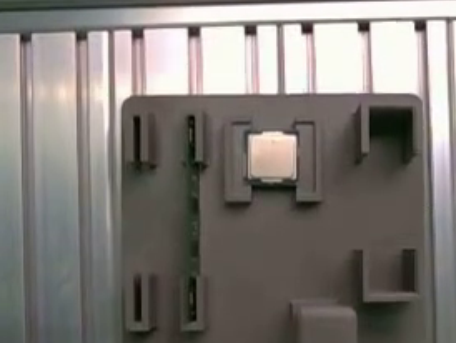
Please compute the straight-line distance between the grey fixture plate at pixel (275,252) and the processor chip at pixel (270,155). Use mm.
65

Width of the processor chip at pixel (270,155) please. Use mm.
32

